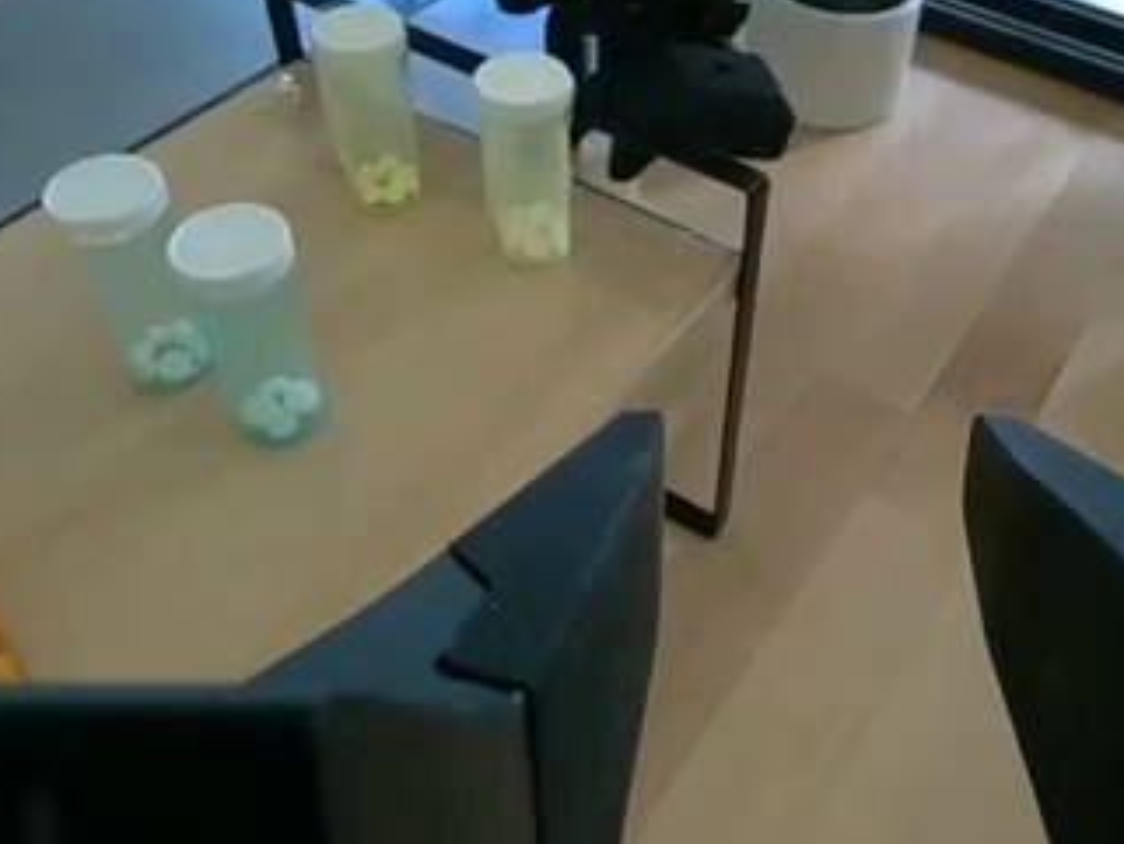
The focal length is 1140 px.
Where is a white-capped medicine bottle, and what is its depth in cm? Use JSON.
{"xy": [110, 187], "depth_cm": 27.5}
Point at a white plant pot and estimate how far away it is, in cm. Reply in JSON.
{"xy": [838, 57], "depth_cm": 65.1}
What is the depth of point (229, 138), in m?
0.390
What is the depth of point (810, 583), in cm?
44.7
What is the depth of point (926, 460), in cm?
49.9
